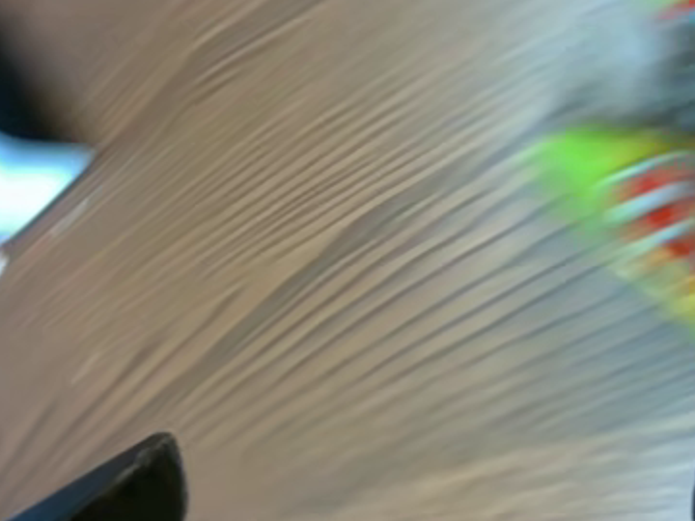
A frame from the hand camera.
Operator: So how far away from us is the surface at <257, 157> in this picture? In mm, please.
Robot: approx. 284 mm
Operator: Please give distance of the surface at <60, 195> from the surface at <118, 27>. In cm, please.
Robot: approx. 10.3 cm
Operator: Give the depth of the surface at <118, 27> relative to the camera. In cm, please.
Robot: approx. 30.3 cm
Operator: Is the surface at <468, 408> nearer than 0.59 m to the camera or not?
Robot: yes
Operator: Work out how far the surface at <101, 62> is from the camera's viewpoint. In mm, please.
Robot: approx. 316 mm
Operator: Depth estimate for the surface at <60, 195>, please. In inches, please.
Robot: approx. 14.1 in
